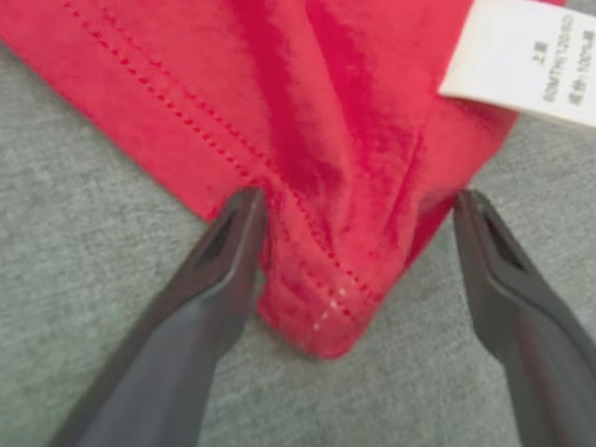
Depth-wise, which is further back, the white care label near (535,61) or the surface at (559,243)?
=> The surface at (559,243) is more distant.
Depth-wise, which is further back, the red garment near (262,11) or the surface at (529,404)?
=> The red garment near (262,11) is more distant.
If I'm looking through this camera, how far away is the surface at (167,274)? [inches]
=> The depth is 3.4 inches.
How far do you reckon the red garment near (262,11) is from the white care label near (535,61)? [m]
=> Approximately 0.054 meters.
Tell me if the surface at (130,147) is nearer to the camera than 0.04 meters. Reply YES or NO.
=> NO
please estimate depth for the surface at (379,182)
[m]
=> Looks like 0.097 meters.
